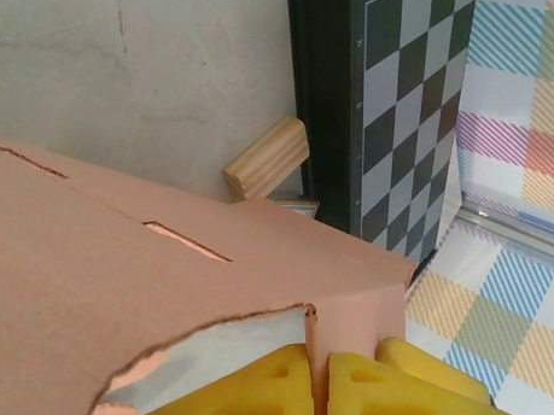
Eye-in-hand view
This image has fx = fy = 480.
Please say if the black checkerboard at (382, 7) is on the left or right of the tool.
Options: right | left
right
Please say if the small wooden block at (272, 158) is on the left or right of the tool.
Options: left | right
left
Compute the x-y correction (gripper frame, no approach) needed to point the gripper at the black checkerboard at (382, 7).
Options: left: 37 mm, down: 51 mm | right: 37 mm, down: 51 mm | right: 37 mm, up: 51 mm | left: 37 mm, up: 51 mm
right: 37 mm, up: 51 mm
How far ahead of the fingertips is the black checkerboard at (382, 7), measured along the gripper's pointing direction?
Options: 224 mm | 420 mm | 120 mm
224 mm
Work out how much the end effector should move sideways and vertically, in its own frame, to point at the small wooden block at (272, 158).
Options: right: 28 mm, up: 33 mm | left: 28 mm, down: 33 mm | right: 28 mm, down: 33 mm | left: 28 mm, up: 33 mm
left: 28 mm, down: 33 mm
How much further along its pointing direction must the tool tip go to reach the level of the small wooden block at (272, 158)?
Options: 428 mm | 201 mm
201 mm
